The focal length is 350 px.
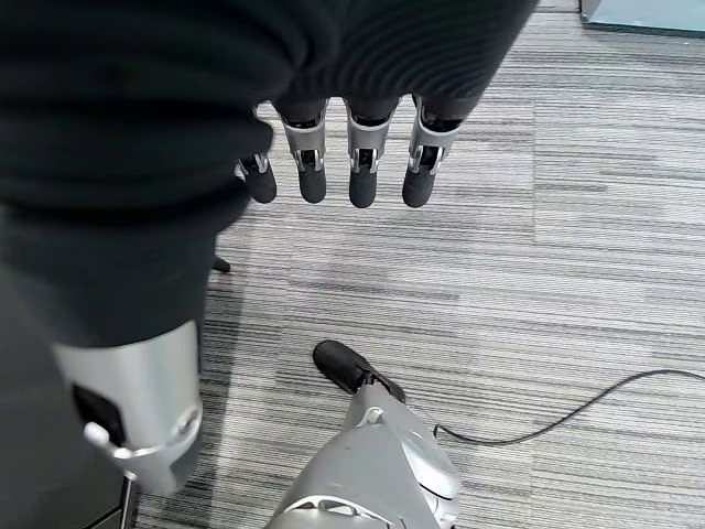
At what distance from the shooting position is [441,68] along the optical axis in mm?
80

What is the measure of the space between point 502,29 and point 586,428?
2.174 feet

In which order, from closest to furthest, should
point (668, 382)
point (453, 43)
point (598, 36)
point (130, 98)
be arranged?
1. point (130, 98)
2. point (453, 43)
3. point (668, 382)
4. point (598, 36)

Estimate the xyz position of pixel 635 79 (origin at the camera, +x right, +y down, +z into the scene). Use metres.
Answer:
(0.560, -0.376, 0.643)

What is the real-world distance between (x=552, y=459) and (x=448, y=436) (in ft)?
0.522

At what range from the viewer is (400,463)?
0.247 metres

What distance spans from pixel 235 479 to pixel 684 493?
71.0 cm

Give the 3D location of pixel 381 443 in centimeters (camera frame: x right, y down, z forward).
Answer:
(3.5, 12.4, 26.5)

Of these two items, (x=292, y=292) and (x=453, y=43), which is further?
(x=292, y=292)

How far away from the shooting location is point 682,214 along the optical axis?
23.38 inches

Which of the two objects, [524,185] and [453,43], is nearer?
[453,43]

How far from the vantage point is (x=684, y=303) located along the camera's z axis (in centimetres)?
56.8

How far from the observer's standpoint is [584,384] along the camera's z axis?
0.563m

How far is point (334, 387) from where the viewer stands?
604mm

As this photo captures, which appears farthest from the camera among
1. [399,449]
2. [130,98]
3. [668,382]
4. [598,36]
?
[598,36]

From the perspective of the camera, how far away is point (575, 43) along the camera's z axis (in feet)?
2.192

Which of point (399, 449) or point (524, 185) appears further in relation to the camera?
point (524, 185)

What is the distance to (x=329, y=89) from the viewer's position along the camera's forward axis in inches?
3.12

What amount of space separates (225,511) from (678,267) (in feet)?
2.829

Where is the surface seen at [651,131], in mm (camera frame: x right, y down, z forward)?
(572, -270, 624)

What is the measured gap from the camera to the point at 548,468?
0.546 m

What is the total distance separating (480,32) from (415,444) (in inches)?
14.03

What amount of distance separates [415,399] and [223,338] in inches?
14.15
